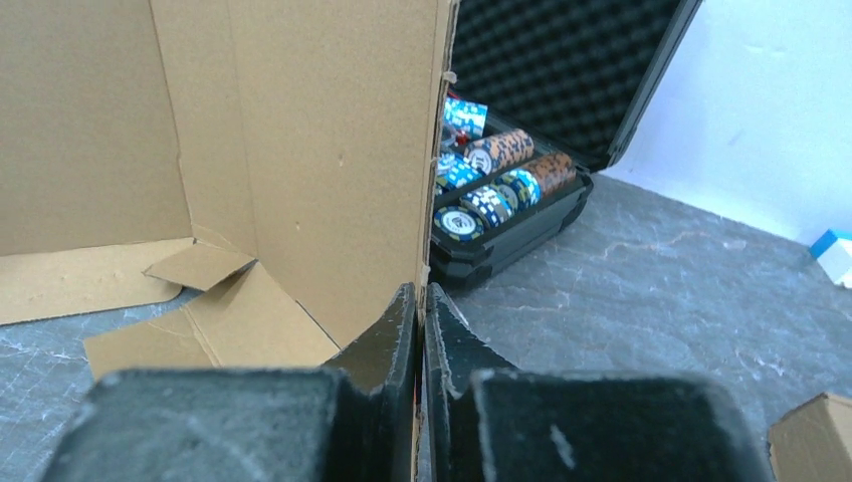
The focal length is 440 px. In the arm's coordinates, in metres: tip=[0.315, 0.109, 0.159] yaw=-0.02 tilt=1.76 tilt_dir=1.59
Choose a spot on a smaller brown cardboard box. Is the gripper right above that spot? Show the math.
Smaller brown cardboard box: pixel (812, 432)
Spot straight below the gripper: (378, 475)
Error right in the picture ≈ 0.261 m
Error up in the picture ≈ 0.027 m
Picture right, in the arm's axes = (cos(yaw), sin(yaw)) = (cos(-0.02), sin(-0.02)) = (1.000, -0.020)
Picture up, in the arm's axes = (-sin(yaw), cos(yaw)) = (0.020, 1.000)
Move = error right · picture right + error up · picture up = 0.261 · (1.000, -0.020) + 0.027 · (0.020, 1.000) = (0.262, 0.022) m
Target = tip + move = (0.315, 0.109) + (0.262, 0.022) = (0.577, 0.131) m
Length of the move = √(0.262² + 0.022²) = 0.263 m
Lined up (within 0.02 m)? 0.263 ≥ 0.02, so no
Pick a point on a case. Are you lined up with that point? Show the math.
Case: pixel (560, 62)
Spot straight below the gripper: (378, 475)
Error right in the picture ≈ 0.140 m
Error up in the picture ≈ 0.348 m
Picture right, in the arm's axes = (cos(yaw), sin(yaw)) = (cos(-0.02), sin(-0.02)) = (1.000, -0.020)
Picture up, in the arm's axes = (-sin(yaw), cos(yaw)) = (0.020, 1.000)
Move = error right · picture right + error up · picture up = 0.140 · (1.000, -0.020) + 0.348 · (0.020, 1.000) = (0.147, 0.345) m
Target = tip + move = (0.315, 0.109) + (0.147, 0.345) = (0.462, 0.454) m
Length of the move = √(0.147² + 0.345²) = 0.375 m
Lined up (within 0.02 m)? 0.375 ≥ 0.02, so no
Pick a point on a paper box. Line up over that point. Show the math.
Paper box: pixel (220, 123)
Spot straight below the gripper: (378, 475)
Error right in the picture ≈ -0.125 m
Error up in the picture ≈ 0.155 m
Picture right, in the arm's axes = (cos(yaw), sin(yaw)) = (cos(-0.02), sin(-0.02)) = (1.000, -0.020)
Picture up, in the arm's axes = (-sin(yaw), cos(yaw)) = (0.020, 1.000)
Move = error right · picture right + error up · picture up = -0.125 · (1.000, -0.020) + 0.155 · (0.020, 1.000) = (-0.122, 0.158) m
Target = tip + move = (0.315, 0.109) + (-0.122, 0.158) = (0.193, 0.267) m
Length of the move = √((-0.122)² + 0.158²) = 0.200 m
Lined up to begin with (within 0.02 m)? 0.200 ≥ 0.02, so no
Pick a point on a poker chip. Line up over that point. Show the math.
Poker chip: pixel (456, 221)
Spot straight below the gripper: (378, 475)
Error right in the picture ≈ 0.043 m
Error up in the picture ≈ 0.174 m
Picture right, in the arm's axes = (cos(yaw), sin(yaw)) = (cos(-0.02), sin(-0.02)) = (1.000, -0.020)
Picture up, in the arm's axes = (-sin(yaw), cos(yaw)) = (0.020, 1.000)
Move = error right · picture right + error up · picture up = 0.043 · (1.000, -0.020) + 0.174 · (0.020, 1.000) = (0.046, 0.173) m
Target = tip + move = (0.315, 0.109) + (0.046, 0.173) = (0.361, 0.282) m
Length of the move = √(0.046² + 0.173²) = 0.179 m
Lined up to begin with (within 0.02 m)? 0.179 ≥ 0.02, so no
